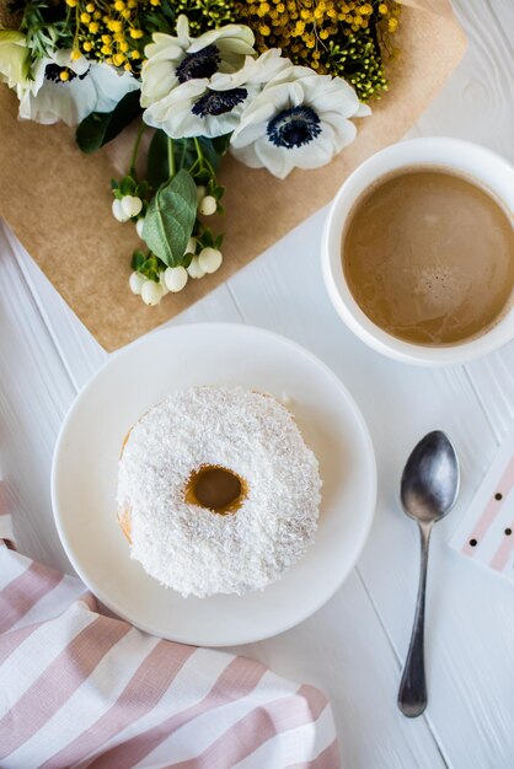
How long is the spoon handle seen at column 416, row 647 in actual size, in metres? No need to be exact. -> 0.09 m
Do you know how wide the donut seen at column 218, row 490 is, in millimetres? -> 93 mm
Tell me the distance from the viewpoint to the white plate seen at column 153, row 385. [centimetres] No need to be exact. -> 60 cm
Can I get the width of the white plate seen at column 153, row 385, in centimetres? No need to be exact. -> 15 cm
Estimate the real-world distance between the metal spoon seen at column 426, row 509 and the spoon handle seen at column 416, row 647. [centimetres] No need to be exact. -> 7 cm
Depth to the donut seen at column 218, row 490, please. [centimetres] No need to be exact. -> 60 cm
